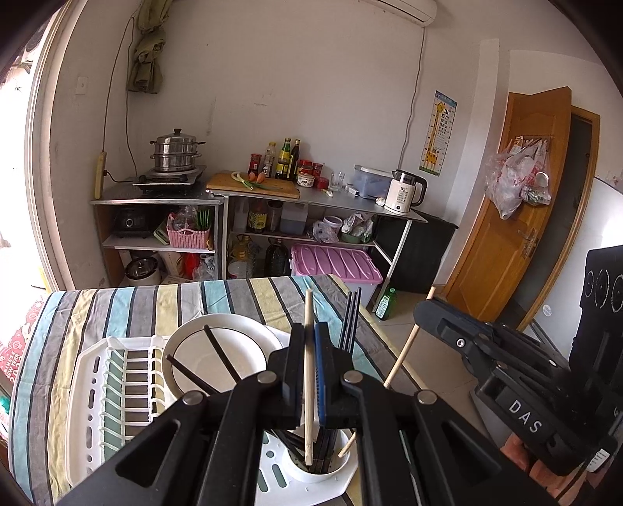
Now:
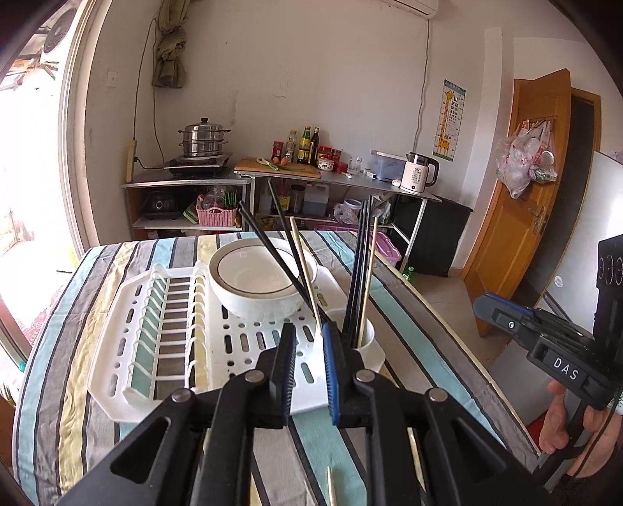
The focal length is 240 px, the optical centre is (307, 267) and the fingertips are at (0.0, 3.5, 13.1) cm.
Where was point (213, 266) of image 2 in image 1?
[171, 351]
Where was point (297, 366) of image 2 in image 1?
[268, 466]
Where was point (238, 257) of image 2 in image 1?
[198, 341]
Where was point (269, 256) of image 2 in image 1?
[231, 340]
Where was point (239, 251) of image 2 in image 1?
[199, 334]
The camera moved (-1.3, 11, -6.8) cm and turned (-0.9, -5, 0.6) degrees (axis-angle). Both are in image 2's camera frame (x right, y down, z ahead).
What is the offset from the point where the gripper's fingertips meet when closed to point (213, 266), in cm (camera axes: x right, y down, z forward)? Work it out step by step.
Match in image 1: (171, 351)
Lens distortion: too large to triangulate
Depth by eye ≈ 31.4 cm
Right of the camera ≈ -13.0 cm
Down from the camera ≈ -0.2 cm
Offset = (right, down, depth) − fingertips = (-13.0, -0.2, 31.4) − (0.0, 3.5, 13.1) = (-13.0, -3.7, 18.3) cm
Between the fingers? no
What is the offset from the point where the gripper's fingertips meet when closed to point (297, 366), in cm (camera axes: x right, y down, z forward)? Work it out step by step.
Match in image 1: (268, 466)
Lens distortion: too large to triangulate
Depth by eye ≈ 28.1 cm
Right of the camera ≈ -1.3 cm
Down from the camera ≈ 12.2 cm
Offset = (right, down, depth) − fingertips = (-1.3, 12.2, 28.1) − (0.0, 3.5, 13.1) = (-1.3, 8.7, 15.0) cm
Between the fingers? no
